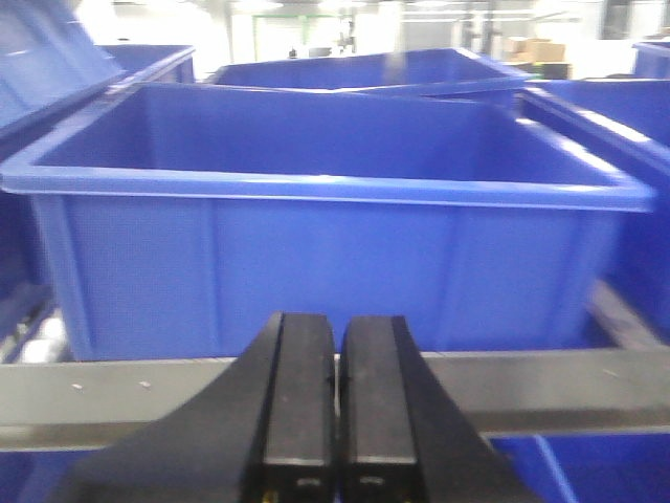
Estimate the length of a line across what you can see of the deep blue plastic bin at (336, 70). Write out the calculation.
True span: about 54.8 cm
Edge pixels: (220, 69), (527, 73)
Span in pixels = sqrt((527 - 220)^2 + (73 - 69)^2) = 307 px
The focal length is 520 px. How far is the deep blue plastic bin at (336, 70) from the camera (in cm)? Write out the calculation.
Depth = focal length * true span / span in pixels = 520 * 54.8 / 307 = 92.8 cm
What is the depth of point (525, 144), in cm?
58.9
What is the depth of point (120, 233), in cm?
38.3
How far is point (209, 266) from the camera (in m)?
0.401
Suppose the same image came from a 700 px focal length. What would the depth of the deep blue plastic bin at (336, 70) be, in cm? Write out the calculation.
Depth = focal length * true span / span in pixels = 700 * 54.8 / 307 = 125.0 cm
